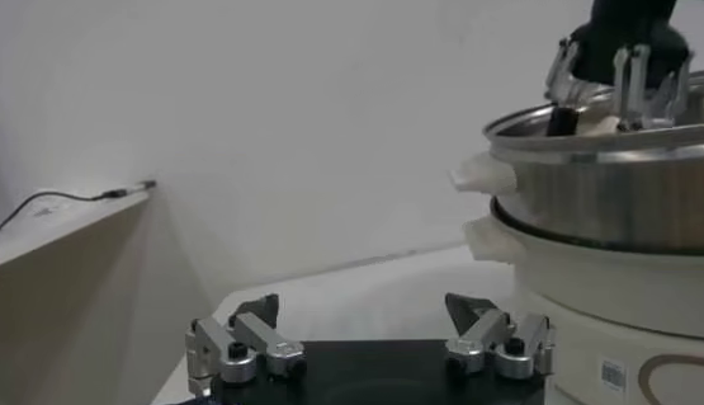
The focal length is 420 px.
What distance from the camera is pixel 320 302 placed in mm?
609

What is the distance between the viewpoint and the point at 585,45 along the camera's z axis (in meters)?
0.326

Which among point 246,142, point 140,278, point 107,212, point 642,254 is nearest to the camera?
point 642,254

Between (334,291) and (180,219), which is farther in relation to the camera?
(180,219)

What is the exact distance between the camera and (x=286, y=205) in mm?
706

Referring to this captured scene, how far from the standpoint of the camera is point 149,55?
0.651m

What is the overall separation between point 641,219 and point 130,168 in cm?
71.6

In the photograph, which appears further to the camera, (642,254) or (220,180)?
(220,180)

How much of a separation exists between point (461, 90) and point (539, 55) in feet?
0.409

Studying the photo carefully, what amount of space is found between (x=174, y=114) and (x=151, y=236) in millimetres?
221

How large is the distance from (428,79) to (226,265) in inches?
18.34

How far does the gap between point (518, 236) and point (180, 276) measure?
621 mm

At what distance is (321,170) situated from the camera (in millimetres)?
688

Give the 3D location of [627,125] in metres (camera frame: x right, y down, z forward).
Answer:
(0.183, -0.051, 0.279)

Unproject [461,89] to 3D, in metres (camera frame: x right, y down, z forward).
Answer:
(0.168, -0.174, 0.647)

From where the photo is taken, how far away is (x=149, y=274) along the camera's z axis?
0.749m

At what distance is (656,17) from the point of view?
0.278 metres

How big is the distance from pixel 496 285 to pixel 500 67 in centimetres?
32.5

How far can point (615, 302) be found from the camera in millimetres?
269

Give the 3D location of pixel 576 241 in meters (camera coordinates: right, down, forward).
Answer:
(0.145, 0.025, 0.272)

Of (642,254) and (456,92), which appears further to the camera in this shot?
(456,92)

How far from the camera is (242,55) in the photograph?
2.120 ft

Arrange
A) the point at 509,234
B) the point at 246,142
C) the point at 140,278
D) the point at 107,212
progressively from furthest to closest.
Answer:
1. the point at 140,278
2. the point at 246,142
3. the point at 107,212
4. the point at 509,234
